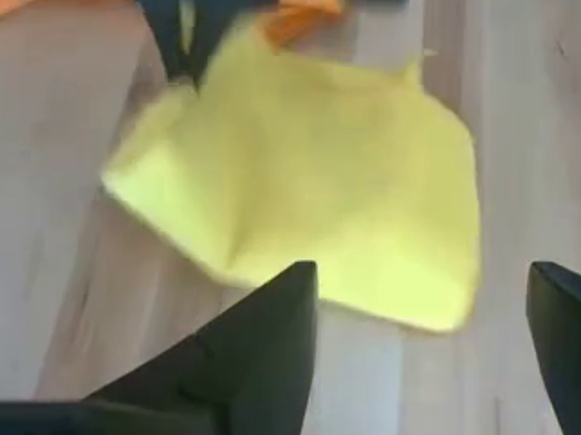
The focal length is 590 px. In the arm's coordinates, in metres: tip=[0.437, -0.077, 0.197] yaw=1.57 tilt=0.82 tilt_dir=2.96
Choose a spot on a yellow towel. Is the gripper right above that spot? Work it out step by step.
Yellow towel: at (291, 163)
Spot straight below the gripper: (311, 395)
Error right in the image ≈ -0.018 m
Error up in the image ≈ 0.122 m
Image right, in the arm's axes = (cos(yaw), sin(yaw)) = (cos(1.57), sin(1.57)) = (0.001, 1.000)
Image up, in the arm's axes = (-sin(yaw), cos(yaw)) = (-1.000, 0.001)
Move = error right × image right + error up × image up = -0.018 × (0.001, 1.000) + 0.122 × (-1.000, 0.001) = (-0.122, -0.018) m
Target = tip + move = (0.437, -0.077) + (-0.122, -0.018) = (0.315, -0.095) m
Length of the move = √((-0.122)² + (-0.018)²) = 0.123 m
Lined up (within 0.02 m)? 0.123 ≥ 0.02, so no
